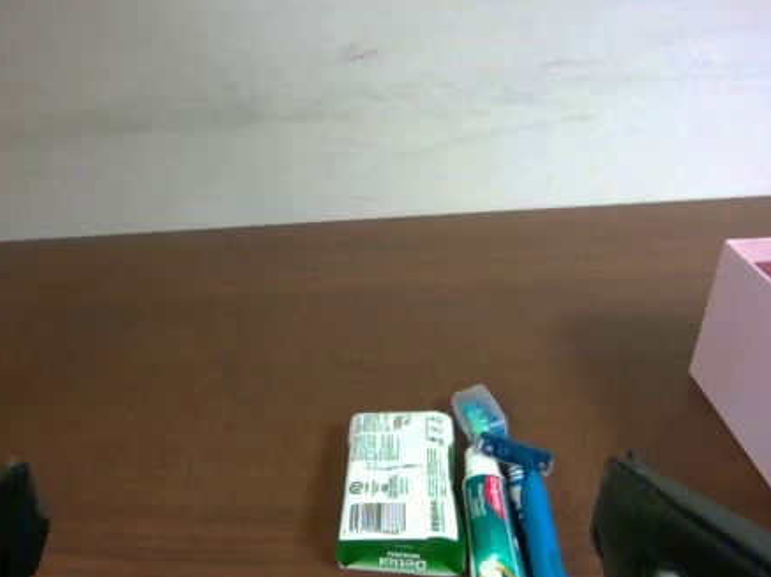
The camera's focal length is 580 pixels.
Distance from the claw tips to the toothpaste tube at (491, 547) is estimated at 19.0 centimetres.
